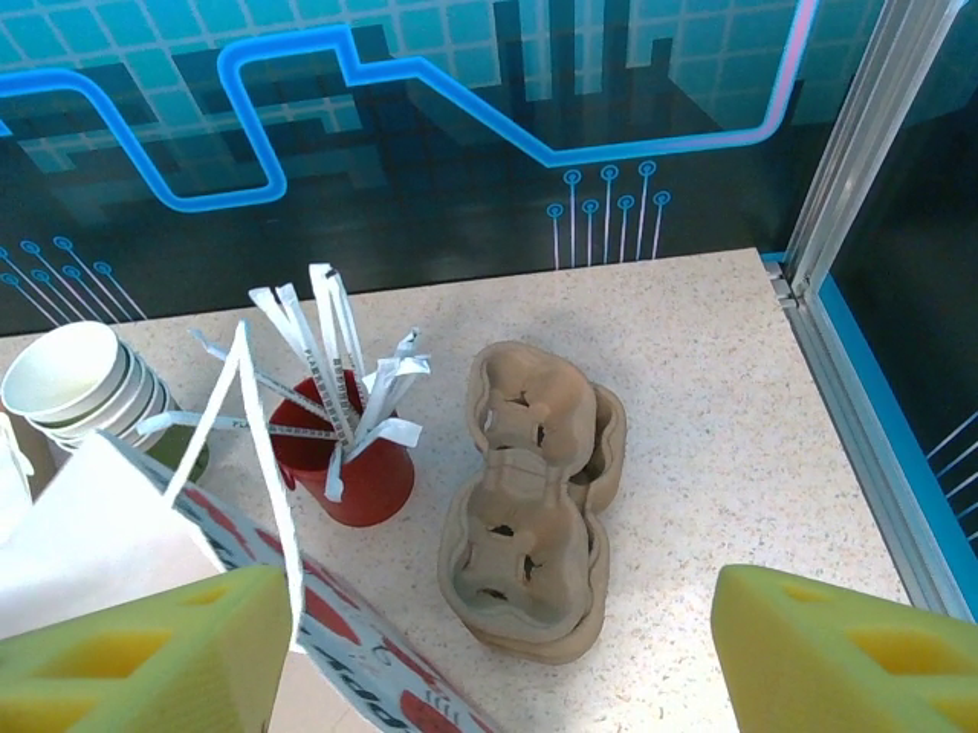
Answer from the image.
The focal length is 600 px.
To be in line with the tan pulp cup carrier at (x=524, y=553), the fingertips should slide 2.2cm right.
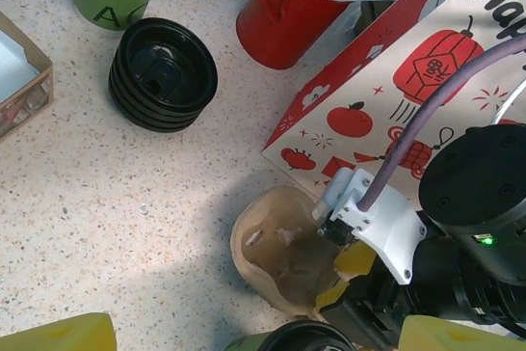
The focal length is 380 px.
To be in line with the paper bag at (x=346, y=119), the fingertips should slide 7.6cm right.
